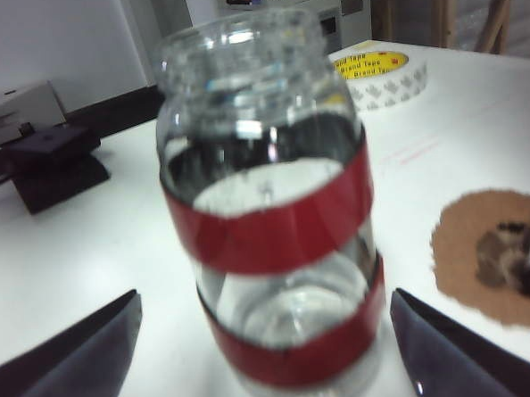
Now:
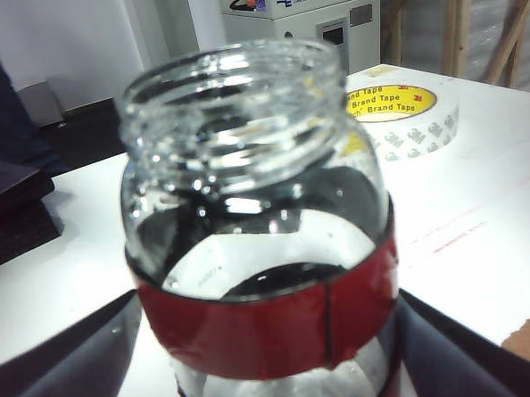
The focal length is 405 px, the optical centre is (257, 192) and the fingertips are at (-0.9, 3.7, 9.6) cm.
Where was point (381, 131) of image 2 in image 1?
[362, 84]
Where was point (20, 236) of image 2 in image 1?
[79, 178]
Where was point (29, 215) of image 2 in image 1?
[85, 163]
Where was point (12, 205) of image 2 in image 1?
[70, 155]
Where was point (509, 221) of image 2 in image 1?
[460, 140]
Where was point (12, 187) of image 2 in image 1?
[71, 139]
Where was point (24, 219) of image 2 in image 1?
[81, 167]
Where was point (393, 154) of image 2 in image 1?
[373, 103]
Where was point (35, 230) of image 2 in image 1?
[90, 174]
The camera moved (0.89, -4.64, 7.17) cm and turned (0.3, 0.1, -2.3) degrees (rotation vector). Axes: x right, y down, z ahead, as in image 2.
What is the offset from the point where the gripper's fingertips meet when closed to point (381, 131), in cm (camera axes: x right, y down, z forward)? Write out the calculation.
Match in image 1: (362, 84)
Lens distortion: small
Without the rotation = (362, 84) rotated by (-0.3, -0.1, 2.3) degrees = (365, 91)
Shift in y = 91 − 131 = -40 px
Pixels from centre = 91 − 192 = -101 px
Depth = (focal length × move down − pixels from centre × move ahead) / shift = (405 × (-4.64) − (-101) × 7.17) / (-40) = (-1879.2 − (-724.17)) / (-40) = -1155.03 / (-40) = 28.9 cm
Right of the camera = (x − centre x) × depth / focal length = (381 − 257) × 28.9 / 405 = 8.8 cm
Down from the camera = (y − centre y) × depth / focal length = (131 − 192) × 28.9 / 405 = -4.4 cm
From the fingertips = (right, down, depth) − fingertips = (8.8, -4.4, 28.9) − (-0.9, 3.7, 9.6) = (9.7, -8.1, 19.3) cm
Between the fingers? no
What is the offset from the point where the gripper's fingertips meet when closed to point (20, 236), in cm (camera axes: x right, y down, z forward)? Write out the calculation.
Match in image 1: (79, 178)
Lens distortion: small
Without the rotation = (79, 178) rotated by (-0.3, -0.1, 2.3) degrees = (79, 173)
Shift in y = 173 − 236 = -63 px
Pixels from centre = 173 − 192 = -19 px
Depth = (focal length × move down − pixels from centre × move ahead) / shift = (405 × (-4.64) − (-19) × 7.17) / (-63) = (-1879.2 − (-136.23)) / (-63) = -1742.97 / (-63) = 27.7 cm
Right of the camera = (x − centre x) × depth / focal length = (20 − 257) × 27.7 / 405 = -16.2 cm
Down from the camera = (y − centre y) × depth / focal length = (236 − 192) × 27.7 / 405 = 3.0 cm
From the fingertips = (right, down, depth) − fingertips = (-16.2, 3.0, 27.7) − (-0.9, 3.7, 9.6) = (-15.3, -0.7, 18.1) cm
Between the fingers? no
